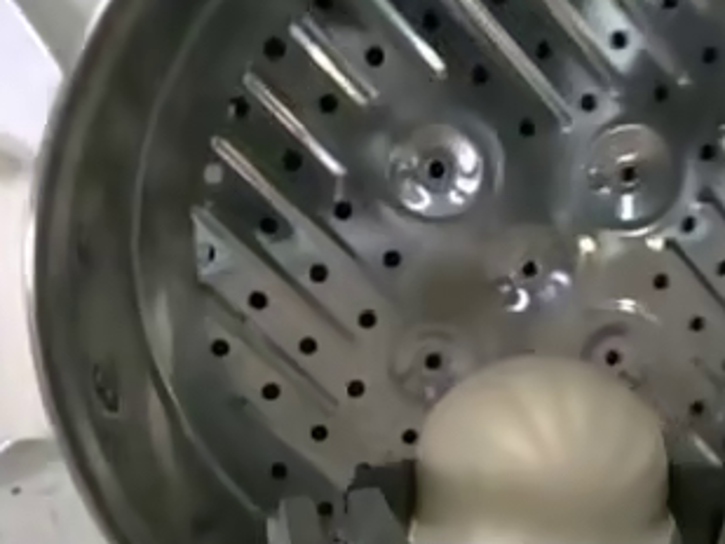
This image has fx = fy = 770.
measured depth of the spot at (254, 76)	26.4 centimetres
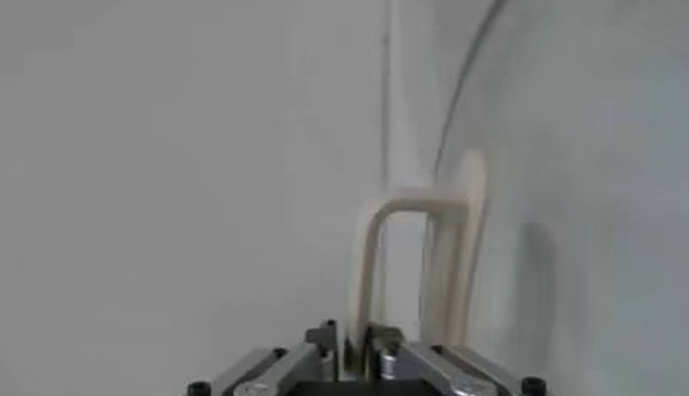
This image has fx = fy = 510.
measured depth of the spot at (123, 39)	52.8 centimetres
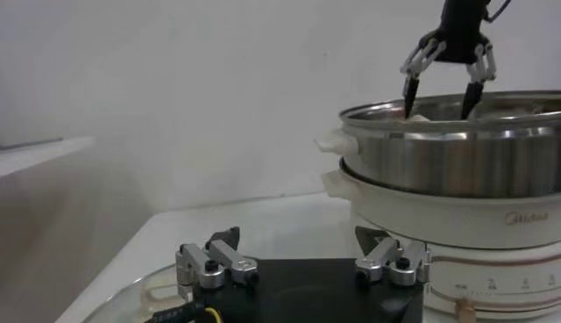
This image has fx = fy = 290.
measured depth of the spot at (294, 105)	66.4 centimetres
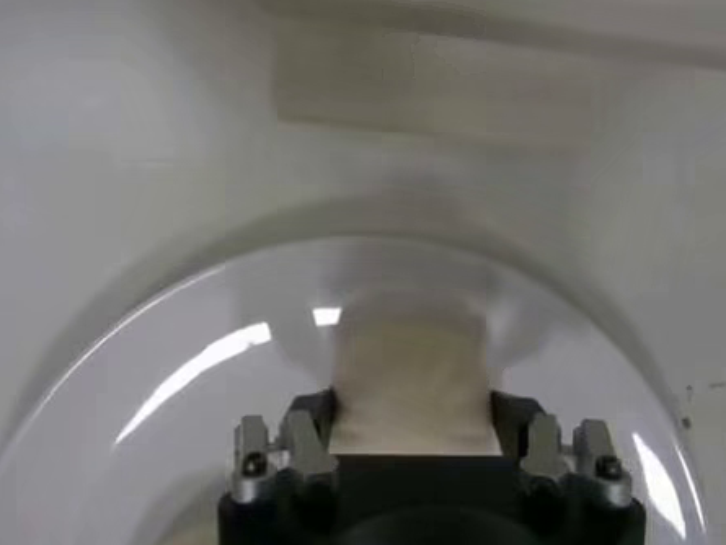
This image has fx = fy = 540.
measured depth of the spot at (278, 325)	22.9 centimetres
